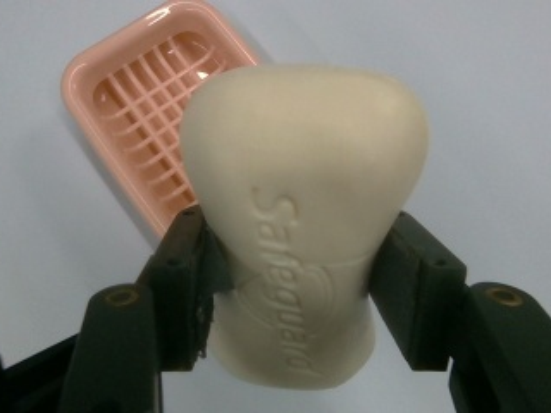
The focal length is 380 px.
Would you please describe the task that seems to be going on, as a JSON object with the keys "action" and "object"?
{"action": "gripping or moving", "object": "bar of soap"}
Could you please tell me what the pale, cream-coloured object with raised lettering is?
It is a bar of Safeguard soap.
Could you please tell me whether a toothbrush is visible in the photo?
No, there isn't one in view.
How far away does the soap bar @ column 305, row 214 sit from the point where this was shot?
~7.9 centimeters
